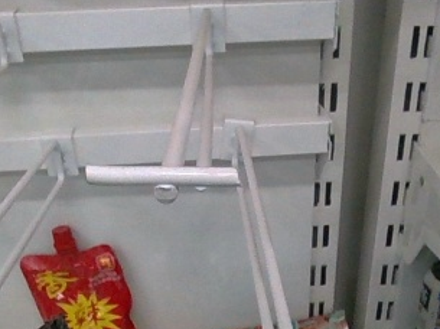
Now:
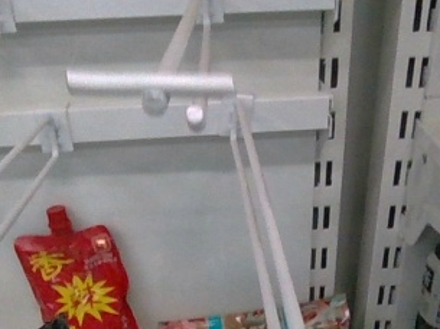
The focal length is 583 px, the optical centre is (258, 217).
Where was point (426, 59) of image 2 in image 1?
[423, 84]
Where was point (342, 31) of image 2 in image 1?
[341, 56]
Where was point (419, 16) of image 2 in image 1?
[416, 43]
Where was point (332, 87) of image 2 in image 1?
[331, 111]
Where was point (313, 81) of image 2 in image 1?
[313, 105]
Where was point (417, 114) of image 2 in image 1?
[415, 137]
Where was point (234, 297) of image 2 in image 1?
[235, 313]
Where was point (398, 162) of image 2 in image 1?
[396, 182]
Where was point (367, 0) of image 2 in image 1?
[365, 26]
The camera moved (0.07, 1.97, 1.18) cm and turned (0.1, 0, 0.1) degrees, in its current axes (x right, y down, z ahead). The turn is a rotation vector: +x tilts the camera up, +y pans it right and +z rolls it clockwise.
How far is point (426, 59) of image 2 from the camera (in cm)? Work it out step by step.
Same point in image 1: (423, 84)
Lens distortion: small
With the camera's turn undone = (423, 84) rotated by (-0.1, 0, -0.1) degrees = (423, 85)
Disparity in y = 85 - 59 = 26 px
Pixels from centre = 85 - 217 = -132 px
Depth = (focal length * move down - pixels from centre * move ahead) / disparity = (583 * 1.97 - (-132) * 1.18) / 26 = (1148.51 - (-155.76)) / 26 = 1304.27 / 26 = 50.2 cm
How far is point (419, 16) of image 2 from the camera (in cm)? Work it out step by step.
Same point in image 1: (416, 43)
Lens distortion: small
With the camera's turn undone = (416, 43) rotated by (-0.1, 0, -0.1) degrees = (416, 44)
Disparity in y = 44 - 16 = 28 px
Pixels from centre = 44 - 217 = -173 px
Depth = (focal length * move down - pixels from centre * move ahead) / disparity = (583 * 1.97 - (-173) * 1.18) / 28 = (1148.51 - (-204.14)) / 28 = 1352.65 / 28 = 48.3 cm
